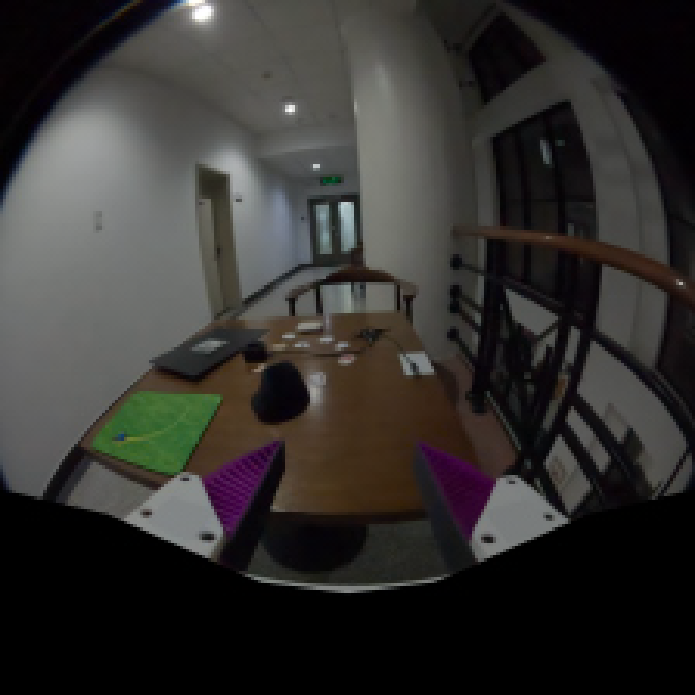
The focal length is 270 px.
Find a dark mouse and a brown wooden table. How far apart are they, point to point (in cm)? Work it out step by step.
Dark mouse: pixel (283, 395), depth ≈ 41.6 cm
Brown wooden table: pixel (349, 435), depth ≈ 37.3 cm
Difference across the image ≈ 11.4 cm
Depth difference = 41.6 - 37.3 = 4.3 cm
Straight-line distance = √(difference across the image² + depth difference²) = √(11.4² + 4.3²) = 12.2 cm
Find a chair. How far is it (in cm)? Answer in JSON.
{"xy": [361, 277], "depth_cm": 148.3}
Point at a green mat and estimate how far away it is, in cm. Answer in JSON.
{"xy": [153, 429], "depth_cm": 36.9}
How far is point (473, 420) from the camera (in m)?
1.259
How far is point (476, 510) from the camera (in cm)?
7.4
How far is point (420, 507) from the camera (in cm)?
25.1
